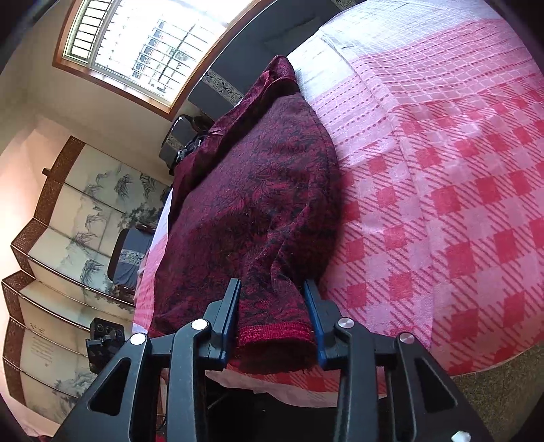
between point column 167, row 175 and point column 245, row 237 which is further from camera
point column 167, row 175
between point column 113, row 315 and point column 438, row 248 which is further from camera
point column 113, row 315
between point column 361, row 305 and point column 124, row 214 which is further from camera
point column 124, row 214
